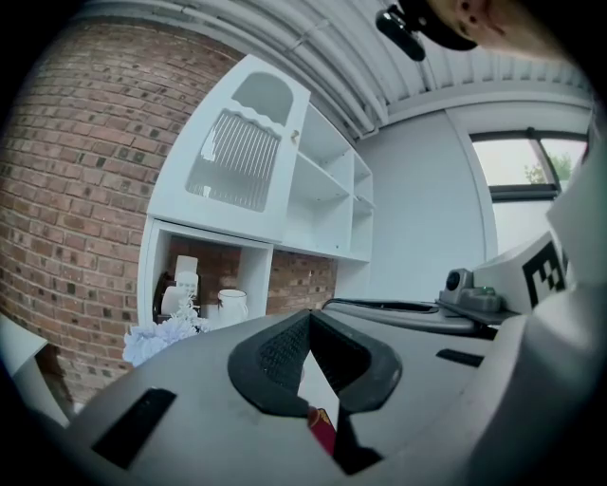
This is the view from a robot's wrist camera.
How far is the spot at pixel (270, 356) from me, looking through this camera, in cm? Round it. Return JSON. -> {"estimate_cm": 6}
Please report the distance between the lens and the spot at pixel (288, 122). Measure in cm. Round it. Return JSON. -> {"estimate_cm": 39}
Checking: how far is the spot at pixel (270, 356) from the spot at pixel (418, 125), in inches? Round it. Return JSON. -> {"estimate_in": 74}
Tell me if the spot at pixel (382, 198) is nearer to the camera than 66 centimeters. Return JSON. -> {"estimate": false}
